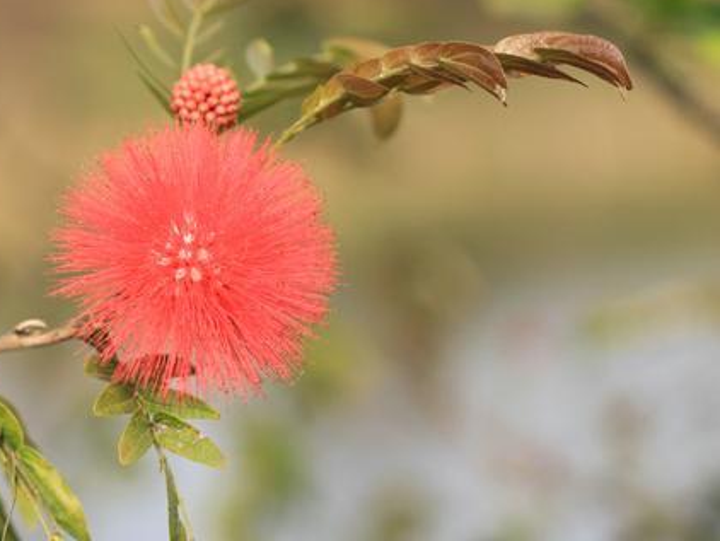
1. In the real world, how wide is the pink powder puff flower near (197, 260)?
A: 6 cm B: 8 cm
A: 6 cm
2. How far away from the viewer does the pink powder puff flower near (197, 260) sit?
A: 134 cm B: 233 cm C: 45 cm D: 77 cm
C: 45 cm
